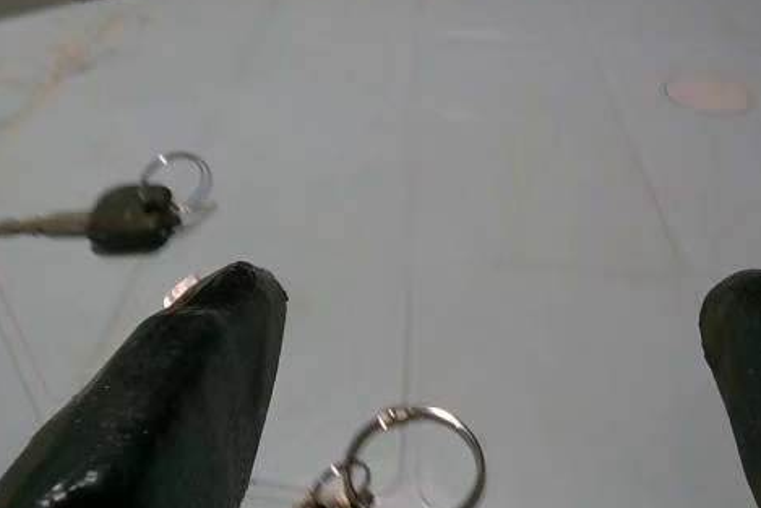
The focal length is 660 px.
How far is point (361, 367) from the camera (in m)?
0.234
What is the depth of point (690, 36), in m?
0.456
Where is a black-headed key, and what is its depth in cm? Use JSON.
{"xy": [133, 219], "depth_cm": 27.9}
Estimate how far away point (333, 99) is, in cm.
37.9
